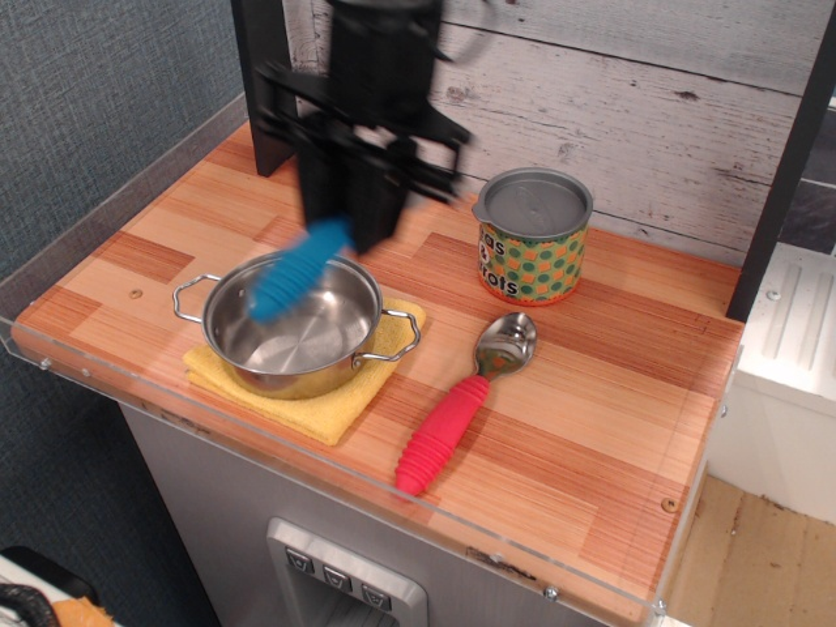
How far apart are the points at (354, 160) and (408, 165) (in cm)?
2.7
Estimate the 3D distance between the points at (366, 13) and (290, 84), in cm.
6.0
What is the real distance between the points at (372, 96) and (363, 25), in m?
0.027
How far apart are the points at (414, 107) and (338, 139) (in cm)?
3.6
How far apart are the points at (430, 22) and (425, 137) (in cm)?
5.0
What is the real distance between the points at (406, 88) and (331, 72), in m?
0.032
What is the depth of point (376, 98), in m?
0.317
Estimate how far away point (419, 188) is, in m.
0.334
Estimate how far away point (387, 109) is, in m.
0.323
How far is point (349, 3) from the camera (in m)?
0.293
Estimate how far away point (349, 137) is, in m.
0.347
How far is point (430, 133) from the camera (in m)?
0.317
